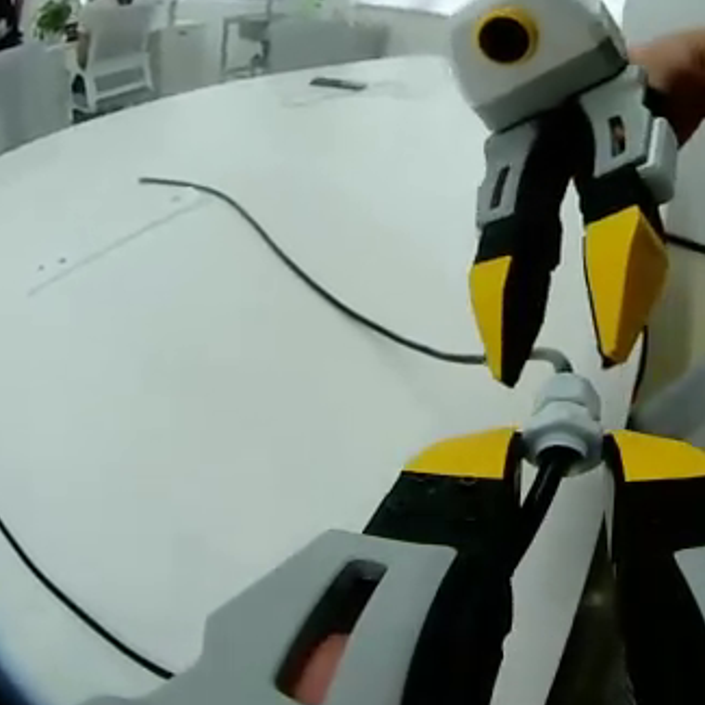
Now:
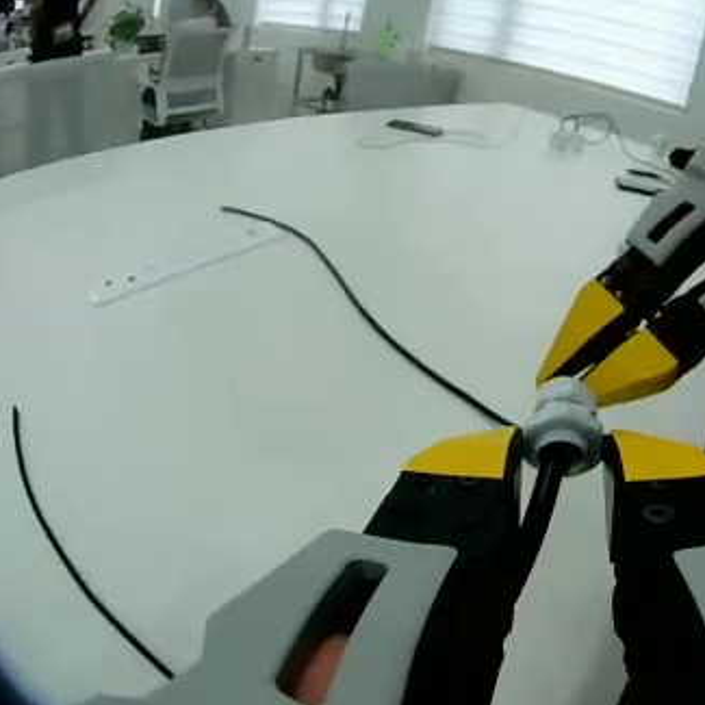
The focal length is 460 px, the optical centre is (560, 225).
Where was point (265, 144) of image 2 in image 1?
[191, 113]
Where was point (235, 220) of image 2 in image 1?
[159, 190]
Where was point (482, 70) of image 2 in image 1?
[408, 23]
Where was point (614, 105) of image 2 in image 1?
hidden
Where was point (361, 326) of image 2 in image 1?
[285, 280]
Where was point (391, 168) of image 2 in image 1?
[315, 124]
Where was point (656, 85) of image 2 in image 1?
hidden
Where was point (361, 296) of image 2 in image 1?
[284, 250]
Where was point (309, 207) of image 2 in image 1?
[233, 169]
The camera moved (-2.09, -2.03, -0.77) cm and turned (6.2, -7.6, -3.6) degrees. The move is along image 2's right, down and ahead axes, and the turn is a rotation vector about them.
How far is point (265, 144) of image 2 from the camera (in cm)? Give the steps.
Match in image 1: (191, 113)
Lens distortion: too large to triangulate
Depth by eye ≈ 88.5 cm
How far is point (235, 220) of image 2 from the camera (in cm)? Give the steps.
Match in image 1: (159, 190)
Lens distortion: too large to triangulate
Depth by eye ≈ 55.6 cm
